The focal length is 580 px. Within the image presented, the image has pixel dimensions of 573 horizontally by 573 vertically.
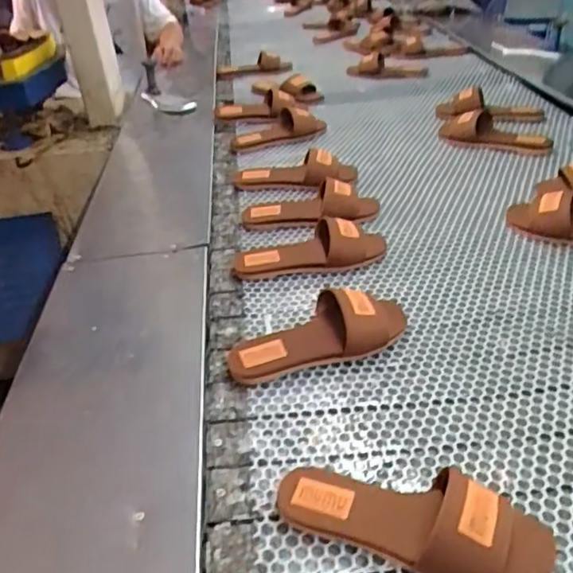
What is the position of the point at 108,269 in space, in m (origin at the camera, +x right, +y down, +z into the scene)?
(-0.292, -0.028, 0.958)

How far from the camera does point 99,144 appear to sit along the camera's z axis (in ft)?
4.972

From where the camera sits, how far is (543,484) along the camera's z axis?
23.35 inches

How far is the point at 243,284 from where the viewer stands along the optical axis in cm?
91.5

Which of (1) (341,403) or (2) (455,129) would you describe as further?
(2) (455,129)

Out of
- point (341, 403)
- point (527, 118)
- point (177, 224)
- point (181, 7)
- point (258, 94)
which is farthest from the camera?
point (181, 7)

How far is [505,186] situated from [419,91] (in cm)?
65.7

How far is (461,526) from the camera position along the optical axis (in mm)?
492

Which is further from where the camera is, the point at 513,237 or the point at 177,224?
the point at 177,224

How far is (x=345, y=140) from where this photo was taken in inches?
55.41

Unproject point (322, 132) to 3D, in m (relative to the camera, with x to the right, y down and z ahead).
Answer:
(0.088, -0.373, 1.413)

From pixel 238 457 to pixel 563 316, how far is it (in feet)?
1.580

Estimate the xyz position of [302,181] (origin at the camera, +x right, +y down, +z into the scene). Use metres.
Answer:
(0.032, -0.216, 1.197)

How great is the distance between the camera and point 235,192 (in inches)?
47.61

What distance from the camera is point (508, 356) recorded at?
0.742 meters

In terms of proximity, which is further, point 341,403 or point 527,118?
point 527,118

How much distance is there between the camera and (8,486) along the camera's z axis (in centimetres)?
62.2

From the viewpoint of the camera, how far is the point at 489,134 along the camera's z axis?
1278 millimetres

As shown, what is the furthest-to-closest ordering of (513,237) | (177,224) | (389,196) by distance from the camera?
(389,196)
(177,224)
(513,237)

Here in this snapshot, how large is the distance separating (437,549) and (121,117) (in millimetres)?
1382

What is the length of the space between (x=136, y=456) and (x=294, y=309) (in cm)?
31.7

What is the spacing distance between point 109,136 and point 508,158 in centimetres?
99.5

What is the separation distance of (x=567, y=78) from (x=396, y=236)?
3.506 ft
